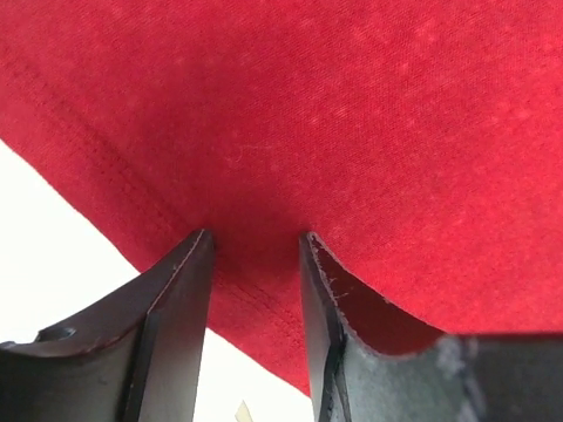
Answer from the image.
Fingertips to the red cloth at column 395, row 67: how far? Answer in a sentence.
The red cloth at column 395, row 67 lies roughly 6.9 cm from the fingertips.

